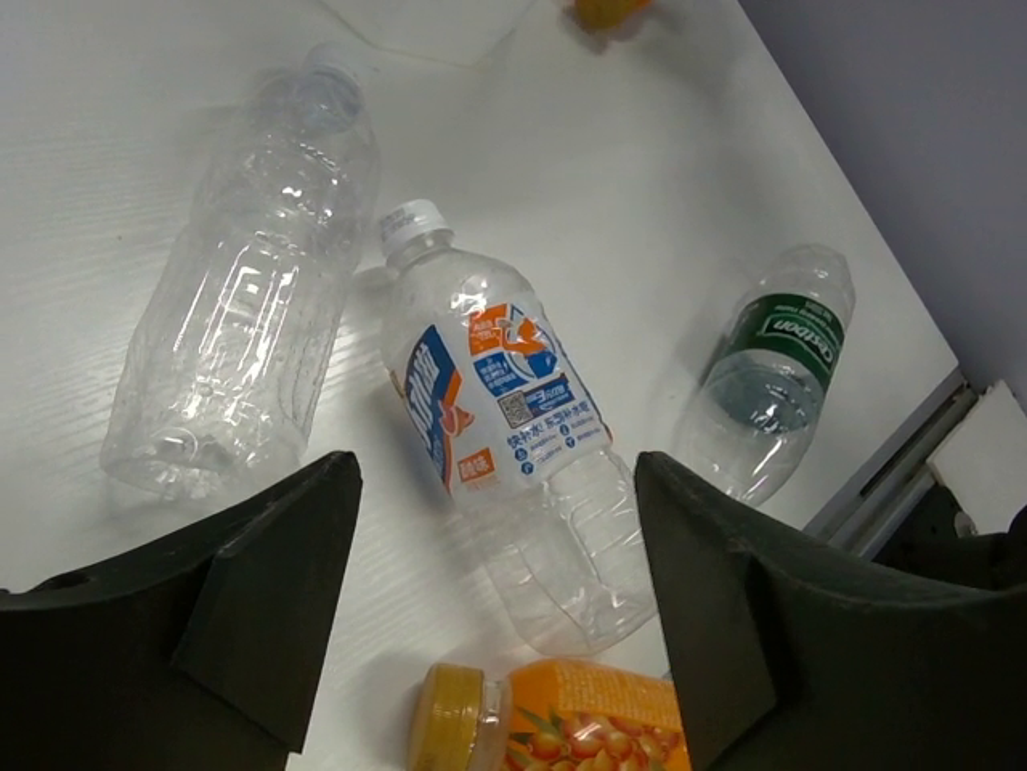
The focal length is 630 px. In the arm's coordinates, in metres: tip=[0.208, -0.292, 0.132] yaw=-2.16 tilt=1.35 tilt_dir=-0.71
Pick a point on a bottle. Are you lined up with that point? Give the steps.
Bottle: pixel (507, 421)
Spot straight below the gripper: (351, 551)
Offset right in the image ~ 0.037 m
Offset up in the image ~ 0.040 m
Image right, in the arm's axes = (cos(yaw), sin(yaw)) = (cos(-2.16), sin(-2.16)) = (-0.556, -0.831)
Image up, in the arm's axes = (-sin(yaw), cos(yaw)) = (0.831, -0.556)
Move = offset right * image right + offset up * image up = 0.037 * (-0.556, -0.831) + 0.040 * (0.831, -0.556) = (0.013, -0.053) m
New position = tip + move = (0.208, -0.292) + (0.013, -0.053) = (0.221, -0.345) m
Length of the move = sqrt(0.013**2 + (-0.053)**2) = 0.055 m
Lined up (within 0.02 m)? 0.055 >= 0.02, so no
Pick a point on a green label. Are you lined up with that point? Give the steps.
Green label: pixel (790, 325)
Spot straight below the gripper: (351, 551)
Offset right in the image ~ 0.216 m
Offset up in the image ~ 0.134 m
Image right, in the arm's axes = (cos(yaw), sin(yaw)) = (cos(-2.16), sin(-2.16)) = (-0.556, -0.831)
Image up, in the arm's axes = (-sin(yaw), cos(yaw)) = (0.831, -0.556)
Move = offset right * image right + offset up * image up = 0.216 * (-0.556, -0.831) + 0.134 * (0.831, -0.556) = (-0.009, -0.254) m
New position = tip + move = (0.208, -0.292) + (-0.009, -0.254) = (0.199, -0.546) m
Length of the move = sqrt((-0.009)**2 + (-0.254)**2) = 0.254 m
Lined up (within 0.02 m)? 0.254 >= 0.02, so no
